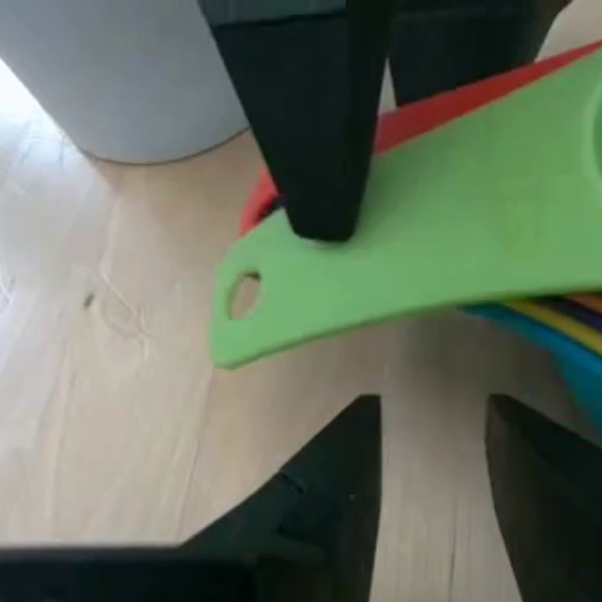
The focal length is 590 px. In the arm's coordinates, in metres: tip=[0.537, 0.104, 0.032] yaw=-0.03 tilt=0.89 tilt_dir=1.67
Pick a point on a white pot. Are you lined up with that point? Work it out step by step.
White pot: at (133, 73)
Going straight down, the gripper lands at: (457, 476)
Error right in the picture ≈ -0.083 m
Error up in the picture ≈ 0.106 m
Picture right, in the arm's axes = (cos(yaw), sin(yaw)) = (cos(-0.03), sin(-0.03)) = (1.000, -0.030)
Picture up, in the arm's axes = (-sin(yaw), cos(yaw)) = (0.030, 1.000)
Move = error right × picture right + error up × picture up = -0.083 × (1.000, -0.030) + 0.106 × (0.030, 1.000) = (-0.080, 0.108) m
Target = tip + move = (0.537, 0.104) + (-0.080, 0.108) = (0.457, 0.212) m
Distance to move = √((-0.080)² + 0.108²) = 0.134 m
Lined up (within 0.02 m)? 0.134 ≥ 0.02, so no
